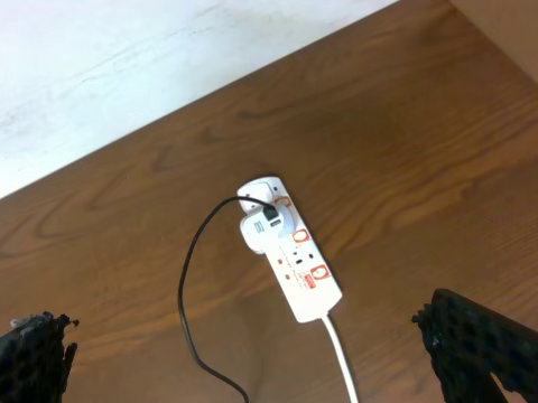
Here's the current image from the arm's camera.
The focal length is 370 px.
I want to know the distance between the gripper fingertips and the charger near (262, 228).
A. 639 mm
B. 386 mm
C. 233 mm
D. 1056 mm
B

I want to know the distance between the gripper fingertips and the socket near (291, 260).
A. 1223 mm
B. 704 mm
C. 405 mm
C

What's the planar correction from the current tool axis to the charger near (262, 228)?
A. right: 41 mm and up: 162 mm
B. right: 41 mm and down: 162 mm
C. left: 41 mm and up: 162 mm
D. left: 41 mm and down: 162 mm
B

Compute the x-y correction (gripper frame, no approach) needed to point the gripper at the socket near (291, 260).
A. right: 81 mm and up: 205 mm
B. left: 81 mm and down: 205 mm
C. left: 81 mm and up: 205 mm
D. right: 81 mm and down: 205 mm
D

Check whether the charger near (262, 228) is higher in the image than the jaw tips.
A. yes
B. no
A

